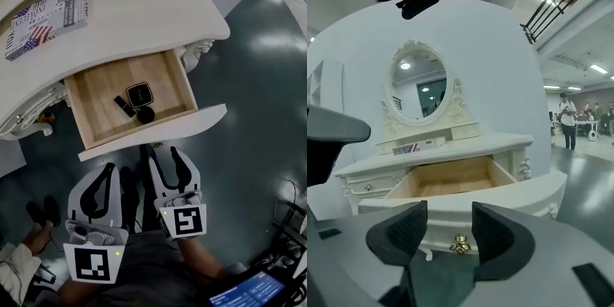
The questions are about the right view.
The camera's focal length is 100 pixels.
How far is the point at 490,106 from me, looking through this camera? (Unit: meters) It's 0.704 m away.
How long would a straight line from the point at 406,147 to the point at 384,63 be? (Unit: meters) Looks like 0.809 m.
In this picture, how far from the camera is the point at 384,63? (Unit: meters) 0.567 m, roughly.
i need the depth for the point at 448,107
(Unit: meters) Depth: 0.677 m.
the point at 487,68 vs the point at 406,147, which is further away The point at 487,68.
